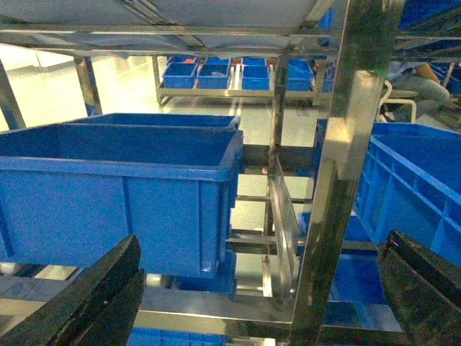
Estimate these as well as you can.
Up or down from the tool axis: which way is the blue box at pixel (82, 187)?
Down.
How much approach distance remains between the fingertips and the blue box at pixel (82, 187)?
26.1 cm.
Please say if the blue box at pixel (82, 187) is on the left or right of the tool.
Left.
